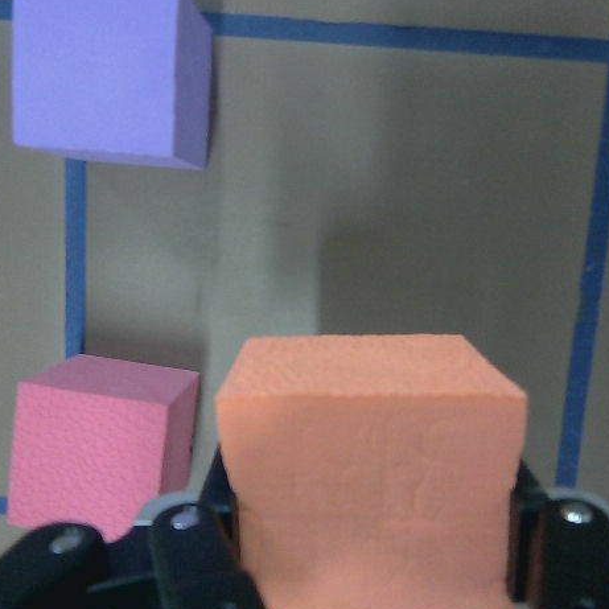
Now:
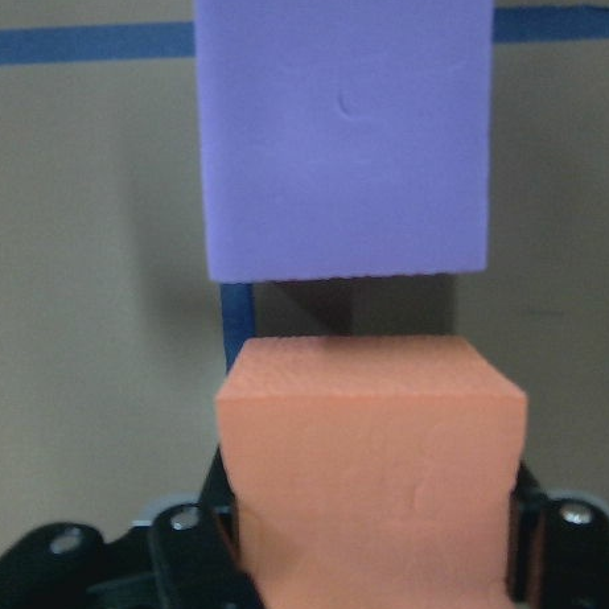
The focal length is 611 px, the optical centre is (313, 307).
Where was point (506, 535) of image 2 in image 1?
moved
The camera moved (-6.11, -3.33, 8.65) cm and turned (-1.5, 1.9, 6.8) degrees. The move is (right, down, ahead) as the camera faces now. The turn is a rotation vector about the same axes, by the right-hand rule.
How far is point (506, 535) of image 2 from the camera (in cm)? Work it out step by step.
In image 1: it moved, so can't triangulate
Estimated depth ≈ 12.3 cm
